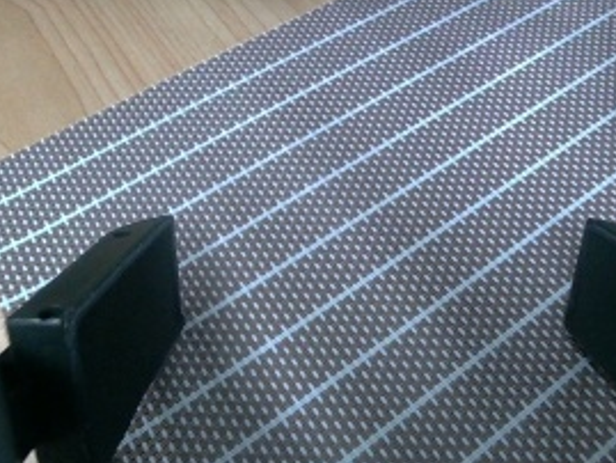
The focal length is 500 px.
**What's the distance from my viewpoint to pixel [81, 209], in inches? Use a full sentence.**
The camera is separated from pixel [81, 209] by 4.6in.

**Please compare pixel [330, 310] and pixel [81, 395] and say which is nearer to the camera. Use a full sentence.**
Comparing pixel [330, 310] with pixel [81, 395], the nearer to the camera is pixel [81, 395].

**Between pixel [42, 207] and pixel [19, 374], which is at greater depth? Use a full sentence.**
Of pixel [42, 207] and pixel [19, 374], the more remote from the camera is pixel [42, 207].

